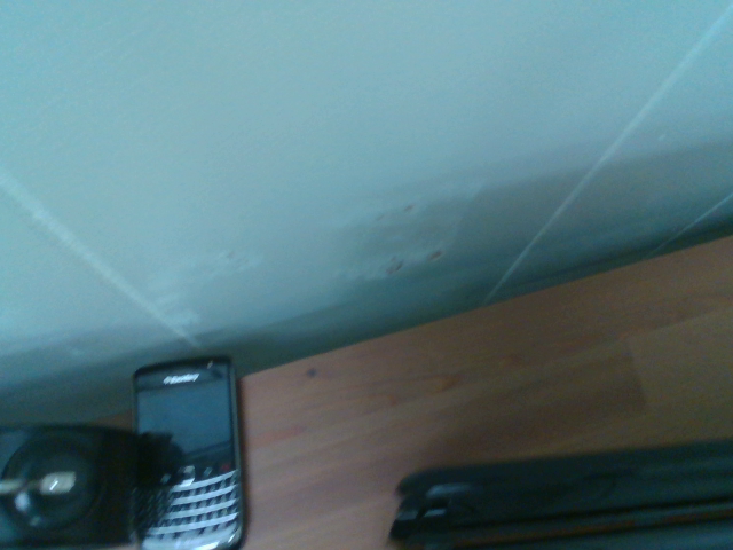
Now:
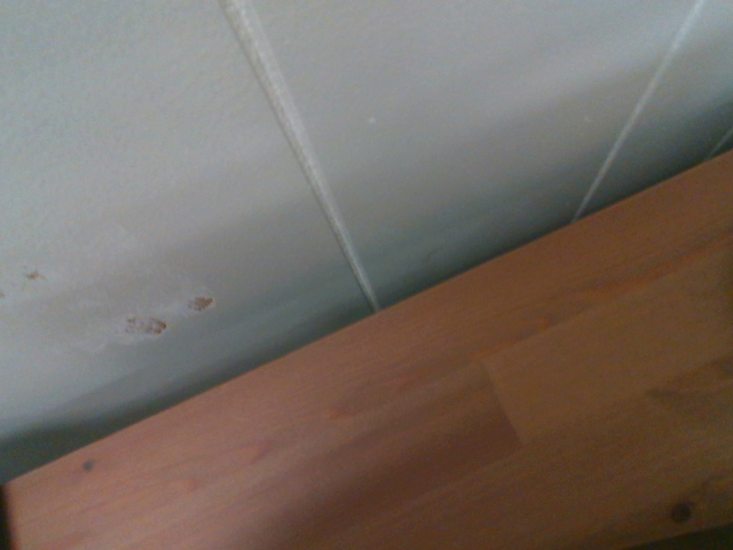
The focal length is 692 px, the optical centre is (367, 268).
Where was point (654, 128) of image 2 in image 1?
out of view
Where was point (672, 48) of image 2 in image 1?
out of view
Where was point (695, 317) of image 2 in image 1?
out of view
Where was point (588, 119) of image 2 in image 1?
out of view
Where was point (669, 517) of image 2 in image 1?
out of view
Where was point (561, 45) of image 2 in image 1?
out of view
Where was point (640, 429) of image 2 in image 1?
out of view
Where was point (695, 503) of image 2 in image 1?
out of view
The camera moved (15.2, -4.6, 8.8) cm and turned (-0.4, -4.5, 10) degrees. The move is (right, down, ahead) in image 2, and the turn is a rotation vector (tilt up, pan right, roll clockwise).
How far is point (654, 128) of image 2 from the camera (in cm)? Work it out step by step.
In image 1: out of view, so can't triangulate
Depth ≈ 35.5 cm
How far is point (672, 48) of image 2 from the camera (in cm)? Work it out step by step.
In image 1: out of view, so can't triangulate
Depth ≈ 27.4 cm
